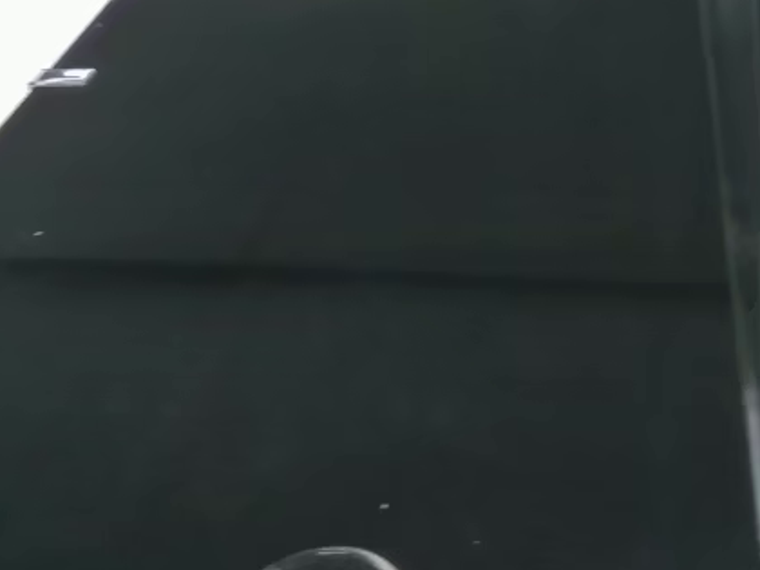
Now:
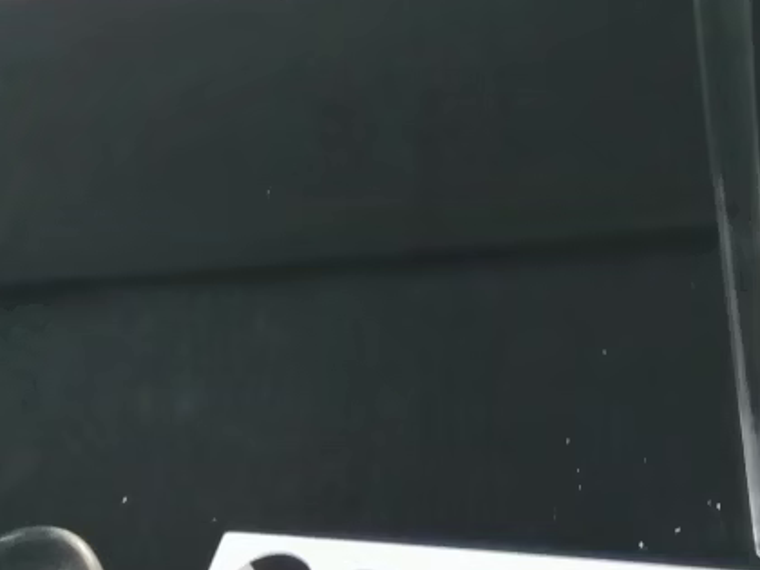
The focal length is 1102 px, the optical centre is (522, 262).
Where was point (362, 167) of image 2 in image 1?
[626, 184]
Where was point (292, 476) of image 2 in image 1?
[555, 508]
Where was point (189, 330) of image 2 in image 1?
[447, 334]
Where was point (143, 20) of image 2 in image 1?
[400, 5]
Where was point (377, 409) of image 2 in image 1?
[644, 449]
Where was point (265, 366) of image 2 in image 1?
[525, 384]
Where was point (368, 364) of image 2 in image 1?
[634, 398]
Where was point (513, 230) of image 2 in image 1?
out of view
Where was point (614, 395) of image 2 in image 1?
out of view
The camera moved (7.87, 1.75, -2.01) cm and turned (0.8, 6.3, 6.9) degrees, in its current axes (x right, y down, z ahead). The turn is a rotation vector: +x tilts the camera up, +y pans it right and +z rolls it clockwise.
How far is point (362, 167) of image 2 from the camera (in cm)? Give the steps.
In image 1: (626, 184)
Lens distortion: small
Without the rotation = (626, 184) rotated by (-0.8, -6.3, -6.9) degrees = (496, 195)
Shift in x = 496 − 362 = 134 px
Pixels from centre = 496 − 522 = -26 px
Depth = (focal length × move right − pixels from centre × move ahead) / shift = (1102 × 7.87 − (-26) × (-2.01)) / 134 = (8672.74 − 52.26) / 134 = 8620.48 / 134 = 64.3 cm
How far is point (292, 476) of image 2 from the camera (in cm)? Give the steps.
In image 1: (555, 508)
Lens distortion: small
Without the rotation = (555, 508) rotated by (-0.8, -6.3, -6.9) degrees = (464, 526)
Shift in x = 464 − 292 = 172 px
Pixels from centre = 464 − 522 = -58 px
Depth = (focal length × move right − pixels from centre × move ahead) / shift = (1102 × 7.87 − (-58) × (-2.01)) / 172 = (8672.74 − 116.58) / 172 = 8556.16 / 172 = 49.7 cm
